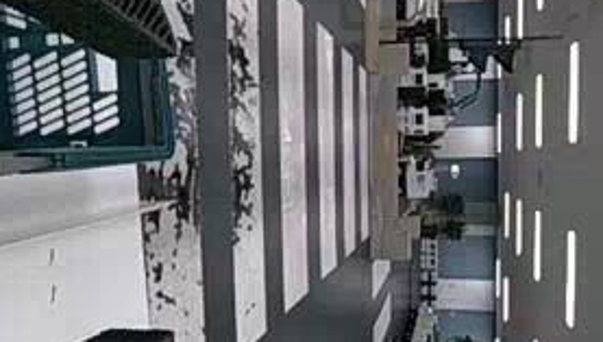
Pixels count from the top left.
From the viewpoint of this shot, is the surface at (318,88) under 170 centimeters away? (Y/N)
N
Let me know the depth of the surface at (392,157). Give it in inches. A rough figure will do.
It's 280 inches away.
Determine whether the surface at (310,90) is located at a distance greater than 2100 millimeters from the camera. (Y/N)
Y
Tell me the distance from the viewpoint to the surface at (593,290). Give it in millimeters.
It's roughly 4824 millimeters from the lens.
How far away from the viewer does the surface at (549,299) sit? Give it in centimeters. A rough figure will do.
About 684 centimeters.
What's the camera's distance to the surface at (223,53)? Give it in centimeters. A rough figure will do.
246 centimeters.
